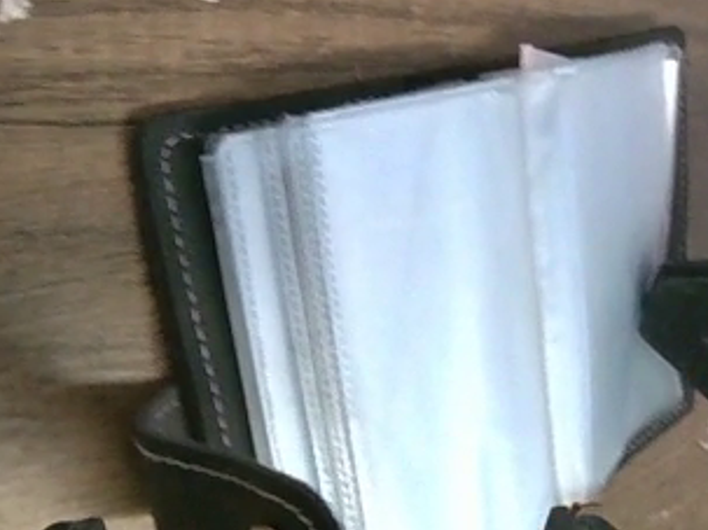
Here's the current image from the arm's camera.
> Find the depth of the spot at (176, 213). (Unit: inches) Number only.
5.5
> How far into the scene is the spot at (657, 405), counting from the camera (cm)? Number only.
23.7
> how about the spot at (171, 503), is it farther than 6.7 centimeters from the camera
Yes
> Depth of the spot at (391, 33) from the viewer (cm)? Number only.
17.5
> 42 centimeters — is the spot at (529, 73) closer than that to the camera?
Yes
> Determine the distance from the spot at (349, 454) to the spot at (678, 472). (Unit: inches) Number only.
5.6
